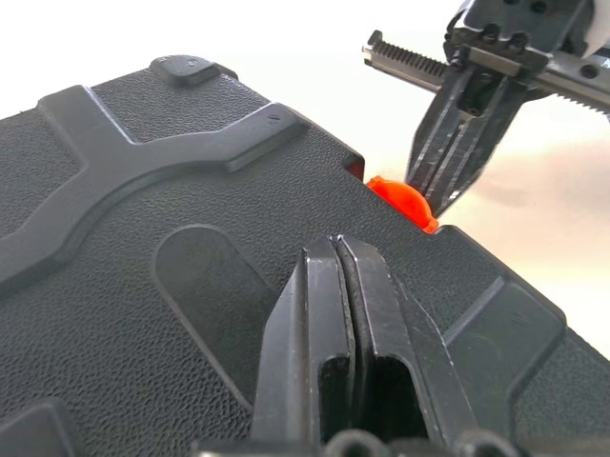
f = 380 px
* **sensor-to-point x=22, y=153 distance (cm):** 12.2
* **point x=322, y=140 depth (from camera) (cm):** 13.2
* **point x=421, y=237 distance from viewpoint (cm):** 11.1
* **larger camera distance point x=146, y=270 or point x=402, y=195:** point x=402, y=195
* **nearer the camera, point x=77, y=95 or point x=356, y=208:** point x=356, y=208
